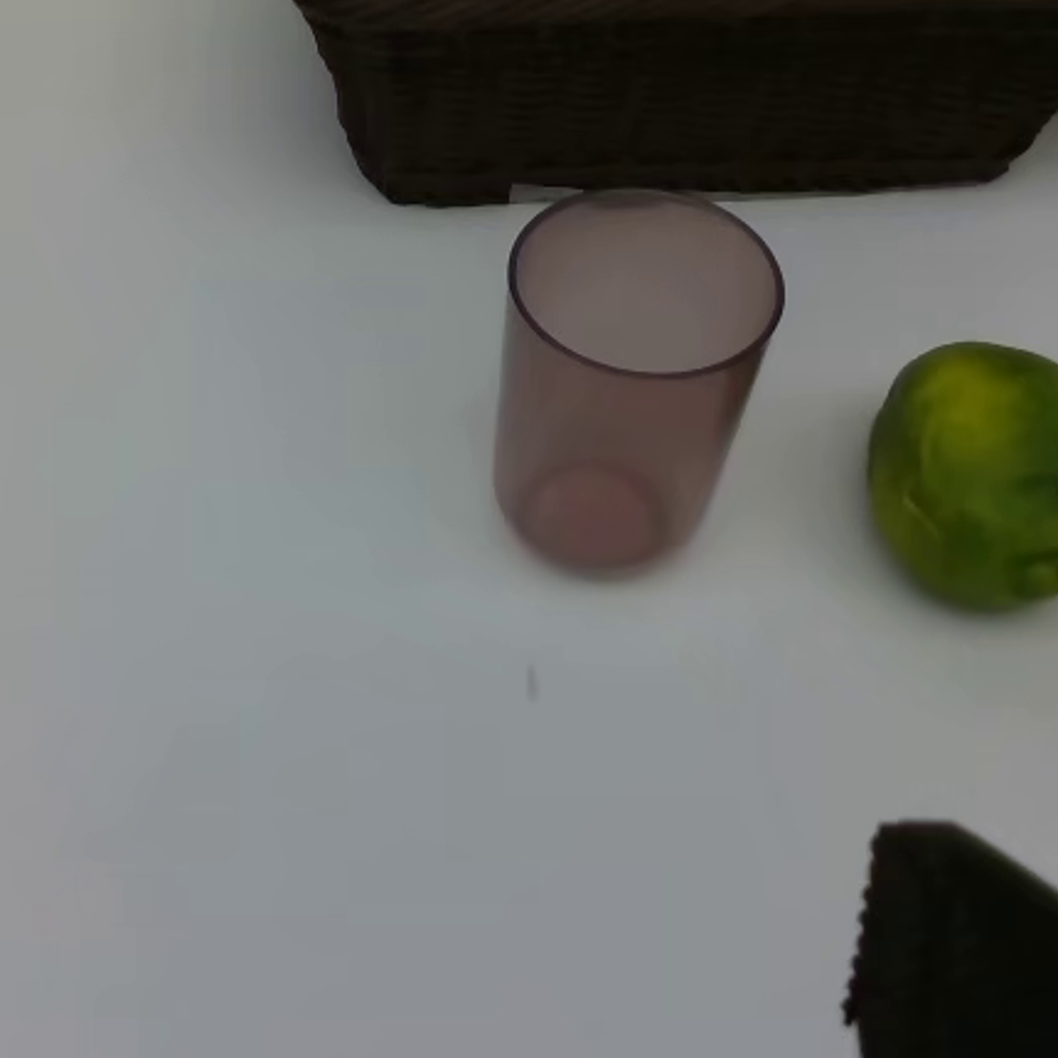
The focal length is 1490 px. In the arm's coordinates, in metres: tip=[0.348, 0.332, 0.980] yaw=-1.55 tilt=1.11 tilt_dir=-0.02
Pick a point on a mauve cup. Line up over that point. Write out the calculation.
Mauve cup: pixel (636, 387)
Spot straight below the gripper: below the image
Offset right in the image: about 0.076 m
Offset up in the image: about 0.196 m
Image right, in the arm's axes = (cos(yaw), sin(yaw)) = (cos(-1.55), sin(-1.55)) = (0.021, -1.000)
Image up, in the arm's axes = (-sin(yaw), cos(yaw)) = (1.000, 0.021)
Move = offset right * image right + offset up * image up = 0.076 * (0.021, -1.000) + 0.196 * (1.000, 0.021) = (0.198, -0.072) m
New position = tip + move = (0.348, 0.332) + (0.198, -0.072) = (0.546, 0.260) m
Distance to move = sqrt(0.198^2 + (-0.072)^2) = 0.211 m
Lined up to begin with (within 0.02 m)? 0.211 >= 0.02, so no
